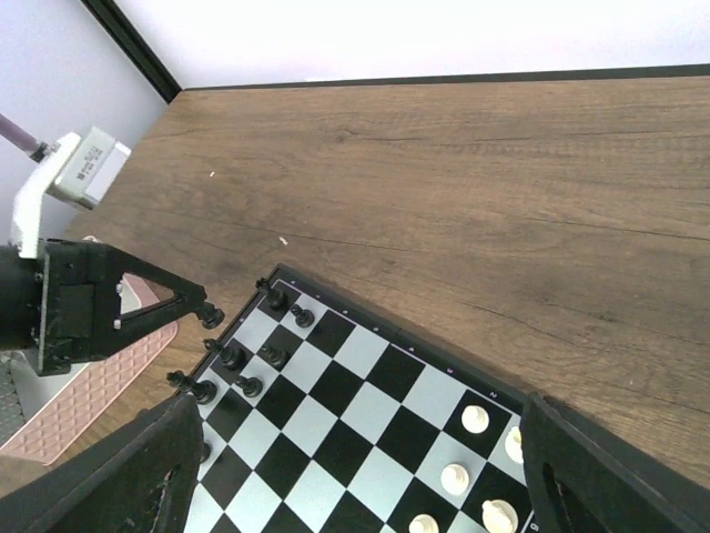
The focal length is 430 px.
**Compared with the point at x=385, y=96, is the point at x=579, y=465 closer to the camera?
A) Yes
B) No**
A

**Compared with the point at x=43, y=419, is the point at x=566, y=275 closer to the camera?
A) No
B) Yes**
B

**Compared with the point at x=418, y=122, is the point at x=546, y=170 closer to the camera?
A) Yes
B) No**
A

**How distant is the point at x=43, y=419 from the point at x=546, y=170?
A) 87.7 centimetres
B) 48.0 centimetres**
B

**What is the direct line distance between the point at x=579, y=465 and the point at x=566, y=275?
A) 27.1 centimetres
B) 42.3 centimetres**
A

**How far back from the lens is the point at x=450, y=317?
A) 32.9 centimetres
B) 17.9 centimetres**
A

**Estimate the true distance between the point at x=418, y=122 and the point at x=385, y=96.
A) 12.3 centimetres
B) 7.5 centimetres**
B

